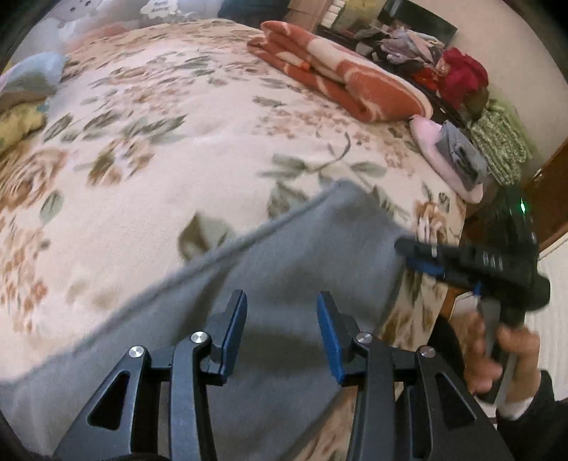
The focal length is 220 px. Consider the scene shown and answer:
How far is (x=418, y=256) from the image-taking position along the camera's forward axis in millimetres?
166

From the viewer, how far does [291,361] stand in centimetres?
14.0

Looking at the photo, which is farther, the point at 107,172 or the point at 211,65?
the point at 211,65

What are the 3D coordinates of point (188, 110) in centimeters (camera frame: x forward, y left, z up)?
(27.8, 14.6, 20.4)

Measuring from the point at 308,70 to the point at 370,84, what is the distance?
0.165m

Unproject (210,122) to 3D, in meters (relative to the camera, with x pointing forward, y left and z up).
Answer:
(0.274, 0.103, 0.172)

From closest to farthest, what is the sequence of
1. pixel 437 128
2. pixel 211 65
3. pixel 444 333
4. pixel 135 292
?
pixel 135 292 < pixel 444 333 < pixel 211 65 < pixel 437 128

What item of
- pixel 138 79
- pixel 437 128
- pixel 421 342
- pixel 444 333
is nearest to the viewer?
pixel 421 342

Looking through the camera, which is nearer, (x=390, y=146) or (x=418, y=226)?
(x=418, y=226)

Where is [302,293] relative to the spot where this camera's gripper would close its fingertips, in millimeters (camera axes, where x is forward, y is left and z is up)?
(33, -16, -6)

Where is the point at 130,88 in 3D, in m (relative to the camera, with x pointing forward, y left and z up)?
(0.272, 0.296, 0.296)

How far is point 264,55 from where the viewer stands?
46.8 cm

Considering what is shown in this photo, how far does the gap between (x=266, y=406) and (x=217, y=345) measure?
0.093 m

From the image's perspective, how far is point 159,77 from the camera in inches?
12.23

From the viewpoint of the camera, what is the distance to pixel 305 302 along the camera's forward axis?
0.161 m

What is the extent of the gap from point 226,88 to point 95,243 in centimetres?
35.5

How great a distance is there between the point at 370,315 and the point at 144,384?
0.562 ft

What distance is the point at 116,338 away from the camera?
120 millimetres

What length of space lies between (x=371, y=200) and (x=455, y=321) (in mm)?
1180

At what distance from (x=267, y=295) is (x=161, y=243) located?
0.344 ft

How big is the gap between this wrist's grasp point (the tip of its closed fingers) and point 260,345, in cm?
4.1

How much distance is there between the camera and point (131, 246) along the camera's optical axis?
0.164 meters

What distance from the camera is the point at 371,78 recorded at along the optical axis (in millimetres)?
367

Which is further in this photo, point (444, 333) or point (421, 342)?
point (444, 333)

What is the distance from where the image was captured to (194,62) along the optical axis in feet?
1.224

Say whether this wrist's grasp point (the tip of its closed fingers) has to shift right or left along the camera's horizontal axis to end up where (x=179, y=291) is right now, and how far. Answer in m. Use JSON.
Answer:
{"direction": "left", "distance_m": 0.078}

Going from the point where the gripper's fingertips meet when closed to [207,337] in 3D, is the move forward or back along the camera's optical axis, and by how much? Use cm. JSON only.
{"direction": "back", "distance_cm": 5.8}
